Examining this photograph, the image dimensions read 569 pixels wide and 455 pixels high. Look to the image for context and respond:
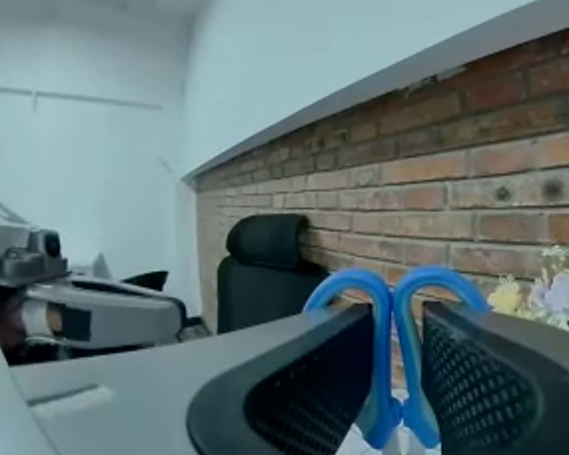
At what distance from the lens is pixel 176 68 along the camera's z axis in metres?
3.005

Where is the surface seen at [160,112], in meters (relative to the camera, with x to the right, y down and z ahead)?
(-1.295, -1.079, 2.997)

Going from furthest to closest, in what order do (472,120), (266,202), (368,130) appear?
(266,202) > (368,130) > (472,120)

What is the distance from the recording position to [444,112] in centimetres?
47.6

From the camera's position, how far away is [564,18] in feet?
0.628

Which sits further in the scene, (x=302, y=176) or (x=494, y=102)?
(x=302, y=176)

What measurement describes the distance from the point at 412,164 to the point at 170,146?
9.637 feet

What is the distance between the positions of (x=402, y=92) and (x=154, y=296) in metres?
0.583

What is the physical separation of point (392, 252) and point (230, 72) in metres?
1.125

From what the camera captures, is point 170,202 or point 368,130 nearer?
point 368,130

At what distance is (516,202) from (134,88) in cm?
339.2

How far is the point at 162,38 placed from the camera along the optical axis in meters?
2.916

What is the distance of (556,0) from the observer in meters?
0.169

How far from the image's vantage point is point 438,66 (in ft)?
1.270

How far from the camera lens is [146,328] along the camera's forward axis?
0.208 m

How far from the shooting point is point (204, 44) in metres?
2.077

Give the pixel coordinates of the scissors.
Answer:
(394,312)

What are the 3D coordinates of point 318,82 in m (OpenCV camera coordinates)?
(0.060, -0.309, 0.607)
